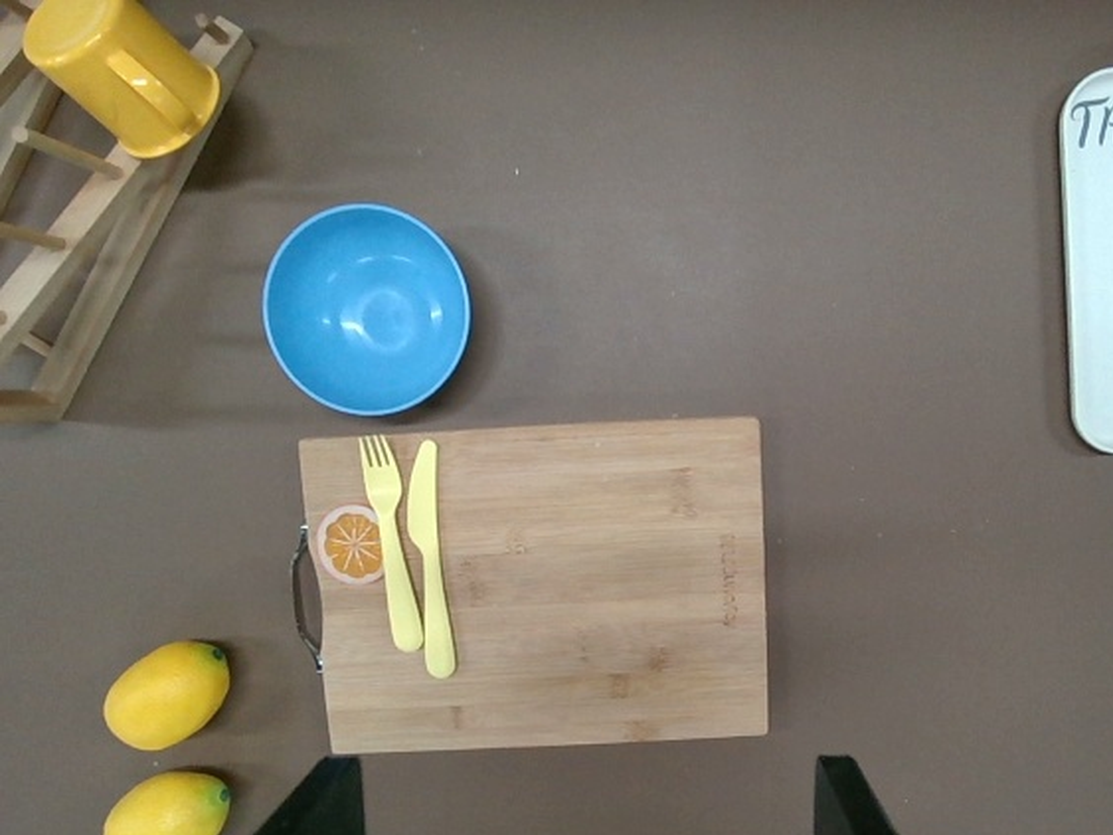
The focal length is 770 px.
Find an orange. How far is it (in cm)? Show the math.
Pixel: (348, 545)
Edge pixels: (349, 505), (349, 582)
Span in pixels = 582 - 505 = 77 px
Physical span ~ 5.6 cm
Depth = focal length * physical span / span in pixels = 770 * 5.6 / 77 = 56.0 cm
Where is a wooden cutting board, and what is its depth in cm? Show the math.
Pixel: (603, 545)
Edge pixels: (320, 595), (761, 576)
Span in pixels = sqrt((761 - 320)**2 + (595 - 576)**2) = 441 px
Physical span ~ 32.1 cm
Depth = focal length * physical span / span in pixels = 770 * 32.1 / 441 = 56.0 cm
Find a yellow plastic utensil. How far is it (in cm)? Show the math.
Pixel: (384, 489)
Edge pixels: (375, 437), (410, 649)
Span in pixels = sqrt((410 - 375)**2 + (649 - 437)**2) = 215 px
Physical span ~ 15.6 cm
Depth = focal length * physical span / span in pixels = 770 * 15.6 / 215 = 55.9 cm
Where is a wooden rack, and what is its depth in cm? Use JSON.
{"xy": [107, 228], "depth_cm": 48.3}
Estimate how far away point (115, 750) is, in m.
0.583
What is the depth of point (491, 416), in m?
0.555
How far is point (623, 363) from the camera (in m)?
0.551
